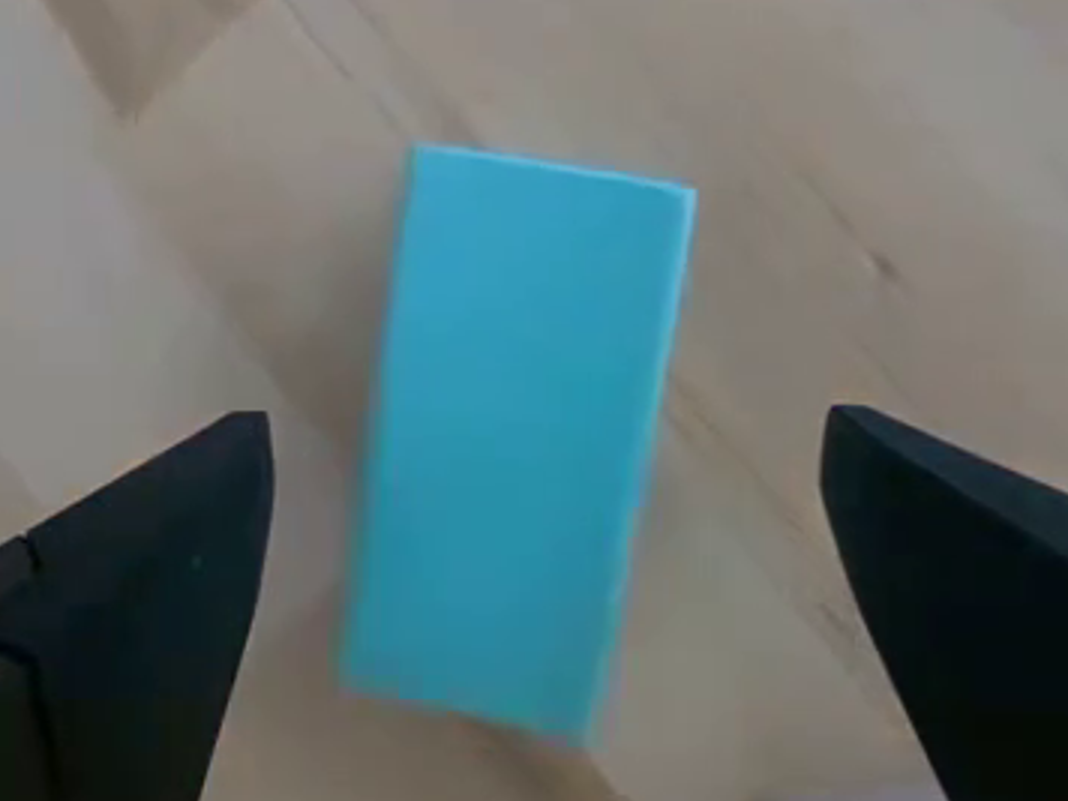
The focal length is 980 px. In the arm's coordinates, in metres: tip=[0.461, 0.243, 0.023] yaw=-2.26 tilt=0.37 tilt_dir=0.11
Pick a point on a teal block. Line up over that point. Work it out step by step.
Teal block: at (514, 430)
Spot straight below the gripper: (558, 445)
Offset right in the picture ≈ -0.003 m
Offset up in the picture ≈ 0.004 m
Picture right, in the arm's axes = (cos(yaw), sin(yaw)) = (cos(-2.26), sin(-2.26)) = (-0.636, -0.772)
Picture up, in the arm's axes = (-sin(yaw), cos(yaw)) = (0.772, -0.636)
Move = offset right × picture right + offset up × picture up = -0.003 × (-0.636, -0.772) + 0.004 × (0.772, -0.636) = (0.005, 0.000) m
Target = tip + move = (0.461, 0.243) + (0.005, 0.000) = (0.466, 0.243) m
Distance to move = √(0.005² + 0.000²) = 0.005 m
Lined up already (within 0.02 m)? 0.005 < 0.02, so yes
